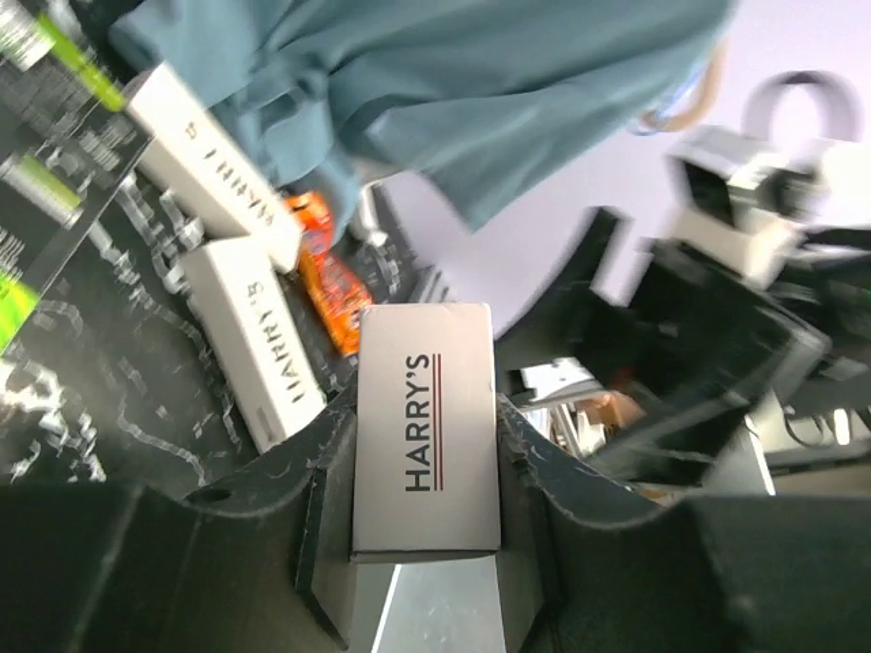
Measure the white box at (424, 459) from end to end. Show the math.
True size: about 5.7 cm
Endpoints: (421, 305), (427, 560)
Size in the image = sqrt((427 - 421)^2 + (560 - 305)^2) = 255 px
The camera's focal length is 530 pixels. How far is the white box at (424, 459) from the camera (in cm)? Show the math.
Depth = focal length * true size / size in the image = 530 * 5.7 / 255 = 11.8 cm
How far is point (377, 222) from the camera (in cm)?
71.7
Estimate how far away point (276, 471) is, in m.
0.09
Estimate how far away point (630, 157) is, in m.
0.73
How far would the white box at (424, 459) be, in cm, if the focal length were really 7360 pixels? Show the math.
Depth = focal length * true size / size in the image = 7360 * 5.7 / 255 = 164.5 cm
